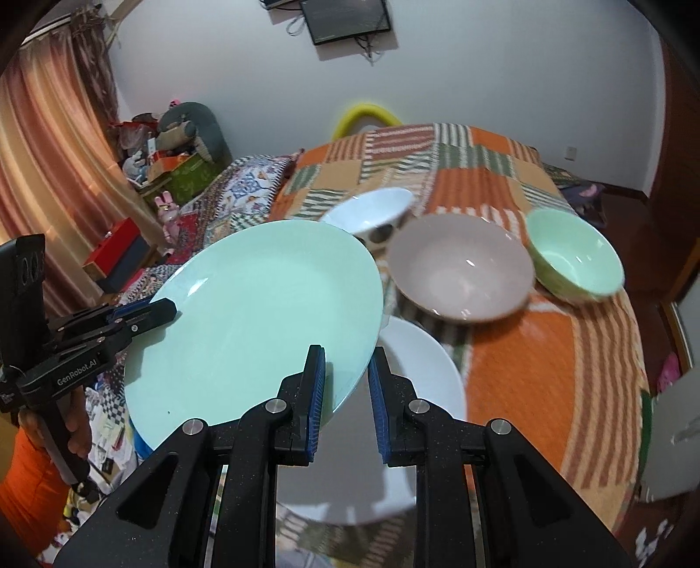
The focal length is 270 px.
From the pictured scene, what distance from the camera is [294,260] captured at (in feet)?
0.59

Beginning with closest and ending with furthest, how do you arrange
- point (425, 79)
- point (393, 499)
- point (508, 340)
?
point (393, 499) < point (508, 340) < point (425, 79)

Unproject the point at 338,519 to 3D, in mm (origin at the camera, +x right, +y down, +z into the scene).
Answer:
(-3, 176, 152)

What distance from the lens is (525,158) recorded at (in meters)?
0.52

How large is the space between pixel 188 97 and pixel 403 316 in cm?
190.3

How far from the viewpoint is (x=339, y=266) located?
0.16 metres

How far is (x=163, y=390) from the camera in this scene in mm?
138

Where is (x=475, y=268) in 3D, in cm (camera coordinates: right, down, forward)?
(16.0, -2.7, 29.7)

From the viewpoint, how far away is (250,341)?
0.15 meters

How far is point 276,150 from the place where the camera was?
150.0cm

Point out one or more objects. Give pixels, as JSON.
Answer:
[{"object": "orange sleeve", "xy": [26, 481]}]

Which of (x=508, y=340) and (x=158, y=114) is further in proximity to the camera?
(x=158, y=114)

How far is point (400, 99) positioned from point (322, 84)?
42.5 cm

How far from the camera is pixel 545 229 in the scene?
0.879 ft

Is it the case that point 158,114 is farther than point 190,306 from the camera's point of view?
Yes

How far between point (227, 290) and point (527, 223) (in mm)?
309

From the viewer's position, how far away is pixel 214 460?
62 millimetres

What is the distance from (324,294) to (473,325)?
0.17 metres
